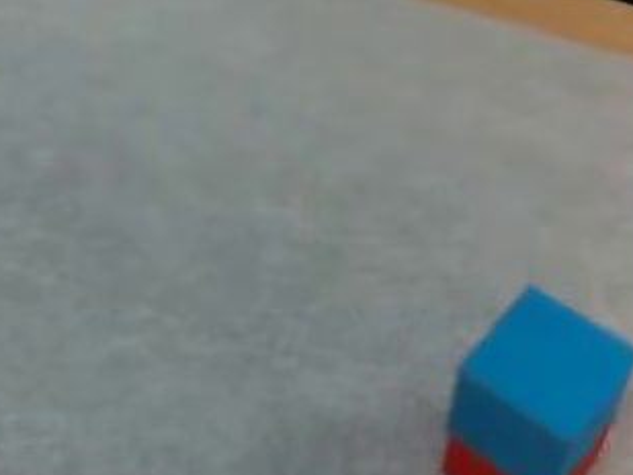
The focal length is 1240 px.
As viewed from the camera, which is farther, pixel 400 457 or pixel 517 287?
pixel 517 287

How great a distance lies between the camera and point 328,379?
0.46 meters

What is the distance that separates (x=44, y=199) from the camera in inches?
19.84

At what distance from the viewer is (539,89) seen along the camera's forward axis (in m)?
0.55

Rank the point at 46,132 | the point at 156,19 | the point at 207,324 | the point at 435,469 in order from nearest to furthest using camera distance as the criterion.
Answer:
the point at 435,469, the point at 207,324, the point at 46,132, the point at 156,19

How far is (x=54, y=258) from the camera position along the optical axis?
1.593 feet

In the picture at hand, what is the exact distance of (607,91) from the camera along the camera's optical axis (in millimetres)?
548

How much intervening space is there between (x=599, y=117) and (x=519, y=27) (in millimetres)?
62

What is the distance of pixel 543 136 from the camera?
1.744ft

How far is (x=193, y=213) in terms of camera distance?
0.50m

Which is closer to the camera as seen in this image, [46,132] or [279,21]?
[46,132]

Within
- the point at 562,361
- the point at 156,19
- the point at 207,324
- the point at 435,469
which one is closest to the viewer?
the point at 562,361

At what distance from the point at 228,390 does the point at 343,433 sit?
45 mm

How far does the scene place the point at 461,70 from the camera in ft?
1.82

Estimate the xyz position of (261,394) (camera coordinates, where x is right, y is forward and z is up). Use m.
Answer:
(-0.020, 0.451, -0.057)

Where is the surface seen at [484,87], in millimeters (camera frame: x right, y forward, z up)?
(72, 549, 65)

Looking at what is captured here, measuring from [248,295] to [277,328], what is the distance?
0.02 meters

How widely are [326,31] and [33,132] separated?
14.0 cm

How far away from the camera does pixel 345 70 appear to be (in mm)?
553

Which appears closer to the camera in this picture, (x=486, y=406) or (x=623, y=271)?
(x=486, y=406)

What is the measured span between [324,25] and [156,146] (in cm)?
10.3

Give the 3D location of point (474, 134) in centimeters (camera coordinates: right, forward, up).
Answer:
(6.6, 53.1, 4.3)
